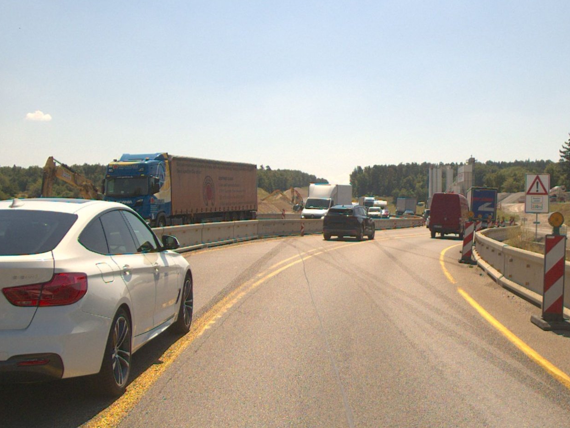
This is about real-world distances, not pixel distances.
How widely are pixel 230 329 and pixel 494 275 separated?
9787 millimetres

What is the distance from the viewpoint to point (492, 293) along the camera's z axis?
44.8 feet

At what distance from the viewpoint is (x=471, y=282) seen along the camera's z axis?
51.4 ft

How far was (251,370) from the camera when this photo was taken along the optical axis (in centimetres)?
702

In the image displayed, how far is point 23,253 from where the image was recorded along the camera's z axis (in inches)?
185

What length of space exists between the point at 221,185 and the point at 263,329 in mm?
35376

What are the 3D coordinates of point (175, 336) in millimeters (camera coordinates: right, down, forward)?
(-1146, 1231, 7912)

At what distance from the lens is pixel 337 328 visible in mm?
9428

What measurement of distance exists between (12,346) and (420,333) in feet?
19.6

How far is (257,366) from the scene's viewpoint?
7.29 m

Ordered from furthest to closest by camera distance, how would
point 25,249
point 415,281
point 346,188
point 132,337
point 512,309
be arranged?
1. point 346,188
2. point 415,281
3. point 512,309
4. point 132,337
5. point 25,249

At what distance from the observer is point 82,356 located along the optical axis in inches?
198

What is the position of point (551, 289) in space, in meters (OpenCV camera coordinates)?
(3.65, 0.99, 9.98)

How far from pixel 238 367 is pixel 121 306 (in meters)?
1.79

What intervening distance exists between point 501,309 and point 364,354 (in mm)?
4542

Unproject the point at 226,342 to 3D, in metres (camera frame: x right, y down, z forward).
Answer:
(-0.65, 1.37, 8.37)

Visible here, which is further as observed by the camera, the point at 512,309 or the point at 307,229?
the point at 307,229

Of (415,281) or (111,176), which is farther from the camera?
(111,176)

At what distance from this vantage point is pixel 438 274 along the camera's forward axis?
1758cm

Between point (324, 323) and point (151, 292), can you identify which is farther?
point (324, 323)

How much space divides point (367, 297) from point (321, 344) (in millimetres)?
4480

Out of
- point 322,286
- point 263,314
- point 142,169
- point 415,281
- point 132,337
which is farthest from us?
point 142,169

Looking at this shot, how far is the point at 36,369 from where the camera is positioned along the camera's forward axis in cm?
438
